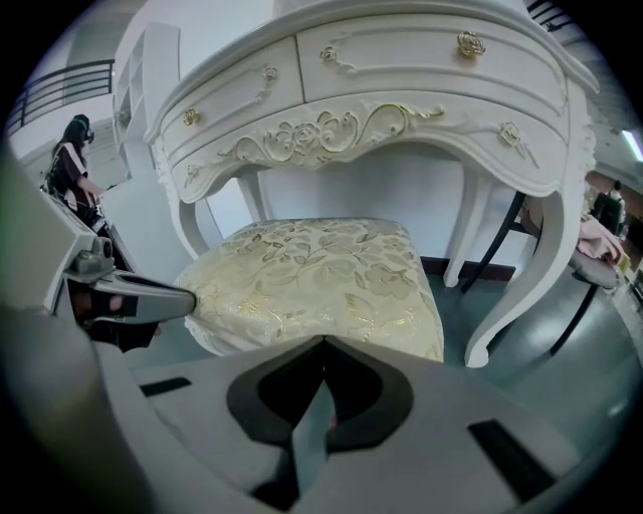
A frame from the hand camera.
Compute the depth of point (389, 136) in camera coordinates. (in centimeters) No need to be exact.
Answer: 14
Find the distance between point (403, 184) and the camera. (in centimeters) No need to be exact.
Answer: 53
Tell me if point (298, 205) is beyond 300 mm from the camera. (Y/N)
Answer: Y
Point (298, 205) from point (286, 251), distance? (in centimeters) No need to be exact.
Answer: 63
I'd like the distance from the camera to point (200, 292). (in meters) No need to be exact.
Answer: 0.15
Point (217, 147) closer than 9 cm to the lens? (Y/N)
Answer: N
